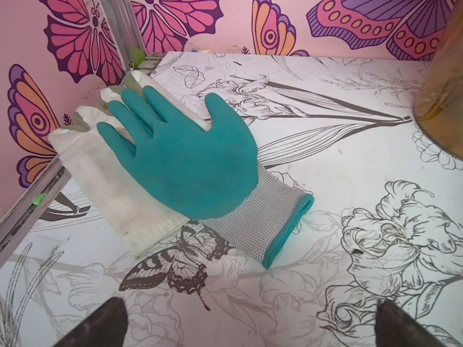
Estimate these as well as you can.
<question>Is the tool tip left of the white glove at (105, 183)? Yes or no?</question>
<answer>No</answer>
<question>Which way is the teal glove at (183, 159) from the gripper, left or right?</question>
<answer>Left</answer>
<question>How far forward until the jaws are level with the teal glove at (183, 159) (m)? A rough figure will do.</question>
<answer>About 0.14 metres</answer>
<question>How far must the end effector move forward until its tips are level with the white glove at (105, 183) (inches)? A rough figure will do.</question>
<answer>About 5 inches</answer>
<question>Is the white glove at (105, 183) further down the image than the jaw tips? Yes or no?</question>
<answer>No</answer>
